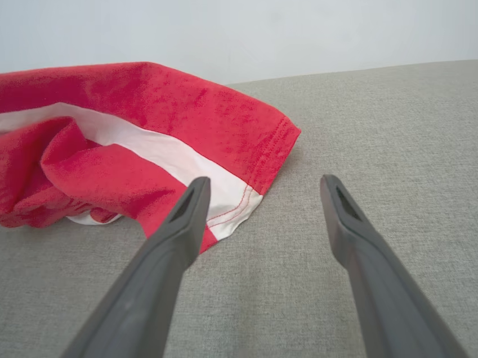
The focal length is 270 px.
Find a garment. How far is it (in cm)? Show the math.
Position in the image: (83, 142)
Edges: (93, 224), (112, 64)
Size in pixels = √((112 − 93)² + (224 − 64)²) = 161 px
True size ≈ 12.1 cm
Distance from the camera = focal length × true size / size in pixels = 270 × 12.1 / 161 = 20.3 cm
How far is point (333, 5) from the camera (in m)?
0.526
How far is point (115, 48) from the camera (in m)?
0.595
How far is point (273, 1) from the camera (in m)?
0.528
